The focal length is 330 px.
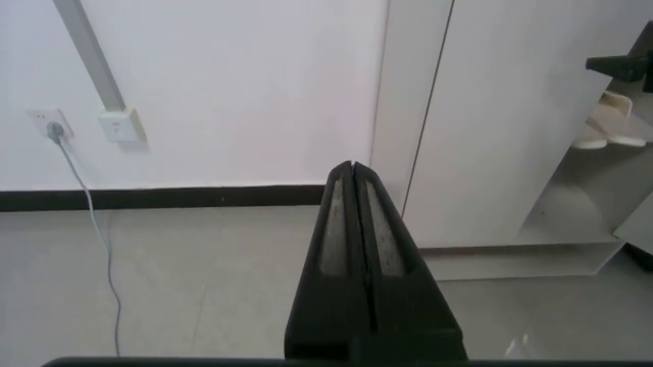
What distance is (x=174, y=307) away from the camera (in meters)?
0.69

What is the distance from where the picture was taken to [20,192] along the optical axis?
2.620 feet

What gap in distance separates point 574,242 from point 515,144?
1.089 ft

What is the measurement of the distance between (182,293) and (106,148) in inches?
14.49

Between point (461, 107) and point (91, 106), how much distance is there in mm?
708

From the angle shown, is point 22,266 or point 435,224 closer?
point 435,224

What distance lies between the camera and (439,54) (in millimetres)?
387

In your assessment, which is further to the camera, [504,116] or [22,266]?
[22,266]

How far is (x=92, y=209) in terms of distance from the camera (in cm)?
82.3

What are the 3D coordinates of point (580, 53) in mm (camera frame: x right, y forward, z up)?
(318, 402, 164)

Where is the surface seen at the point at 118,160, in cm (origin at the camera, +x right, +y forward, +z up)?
(-47.7, 76.8, 6.0)

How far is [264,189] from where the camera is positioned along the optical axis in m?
0.84

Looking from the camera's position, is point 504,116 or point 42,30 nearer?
point 504,116

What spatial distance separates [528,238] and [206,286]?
0.69m

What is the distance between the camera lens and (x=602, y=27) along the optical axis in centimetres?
38.3

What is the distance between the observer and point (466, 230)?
629mm

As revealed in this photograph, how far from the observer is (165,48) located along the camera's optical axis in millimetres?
618

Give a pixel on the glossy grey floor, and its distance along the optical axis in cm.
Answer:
(204,296), 71.1 cm
